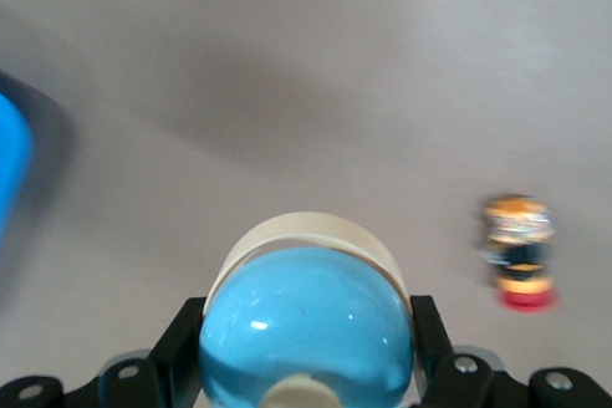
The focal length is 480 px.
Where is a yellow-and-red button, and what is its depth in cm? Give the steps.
Location: (519, 251)
Edge pixels: (516, 195), (518, 308)
Apparent span = sqrt((518 - 516)^2 + (308 - 195)^2) = 113 px
Actual span: about 8.2 cm
Distance = focal length * actual span / apparent span = 480 * 8.2 / 113 = 34.8 cm
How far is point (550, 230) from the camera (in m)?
0.36
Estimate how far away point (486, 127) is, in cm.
34.0
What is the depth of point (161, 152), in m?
0.36
